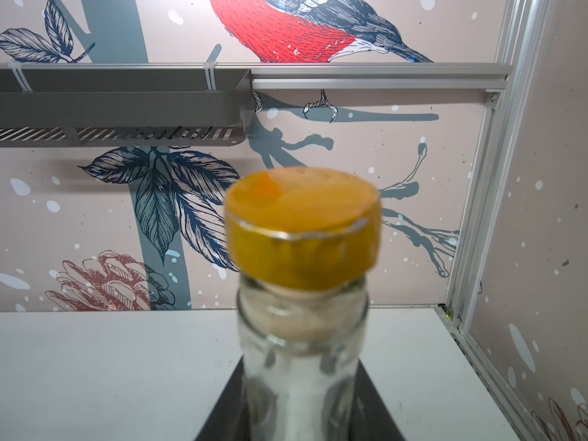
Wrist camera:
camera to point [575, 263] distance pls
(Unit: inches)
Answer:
approximately 12.5in
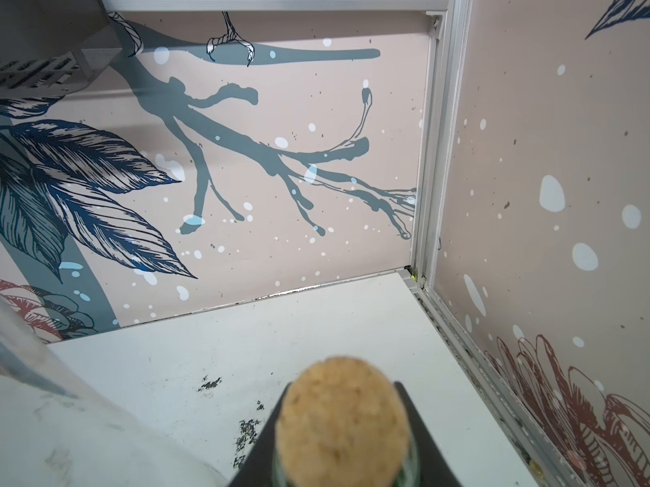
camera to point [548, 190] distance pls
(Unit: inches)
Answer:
approximately 10.0in
